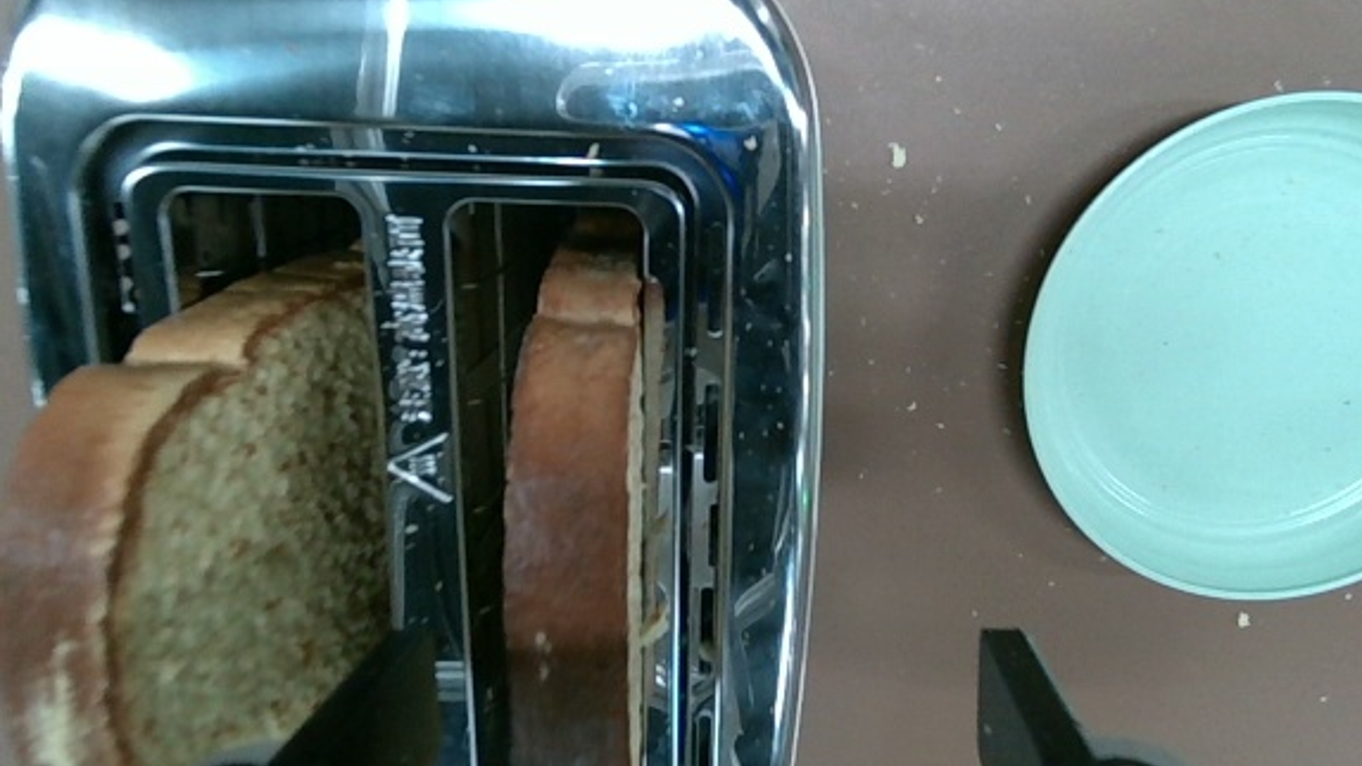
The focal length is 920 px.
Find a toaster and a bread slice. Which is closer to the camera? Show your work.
Toaster: at (419, 65), depth ≈ 15.7 cm
Bread slice: at (574, 557), depth ≈ 13.6 cm
Comparison: 13.6 < 15.7
Closer: bread slice
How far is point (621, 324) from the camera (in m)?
0.155
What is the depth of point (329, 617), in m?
0.189
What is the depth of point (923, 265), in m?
0.355
